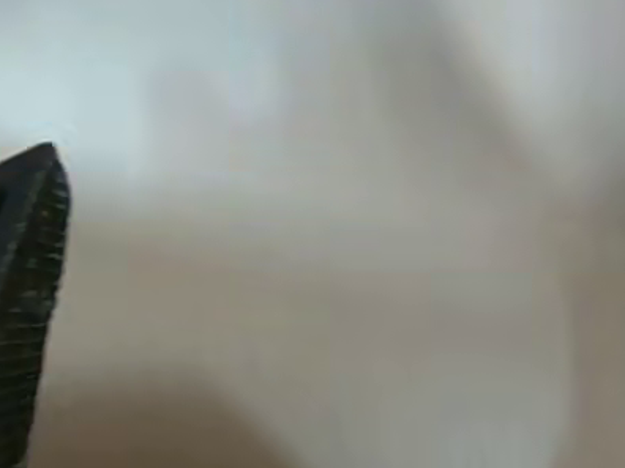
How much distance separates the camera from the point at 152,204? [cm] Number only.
68.9
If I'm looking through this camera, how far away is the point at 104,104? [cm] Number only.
68.1
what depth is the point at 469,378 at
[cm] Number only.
61.4
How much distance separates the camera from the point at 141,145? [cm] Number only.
68.2
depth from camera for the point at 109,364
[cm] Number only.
69.0
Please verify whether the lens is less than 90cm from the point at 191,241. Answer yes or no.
yes
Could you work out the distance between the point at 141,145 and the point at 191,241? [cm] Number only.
7.2
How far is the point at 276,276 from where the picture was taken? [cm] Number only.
67.0
